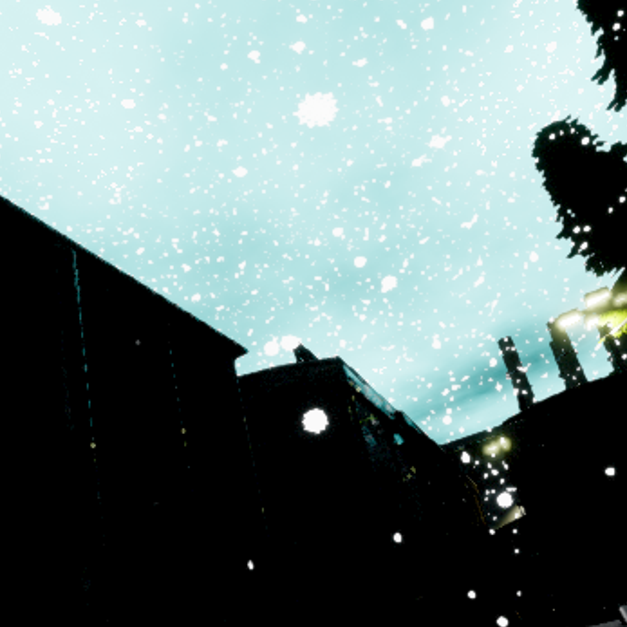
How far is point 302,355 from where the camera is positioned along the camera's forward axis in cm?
636

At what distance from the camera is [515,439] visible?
949cm

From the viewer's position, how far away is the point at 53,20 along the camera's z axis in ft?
12.8

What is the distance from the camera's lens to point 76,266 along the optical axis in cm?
286
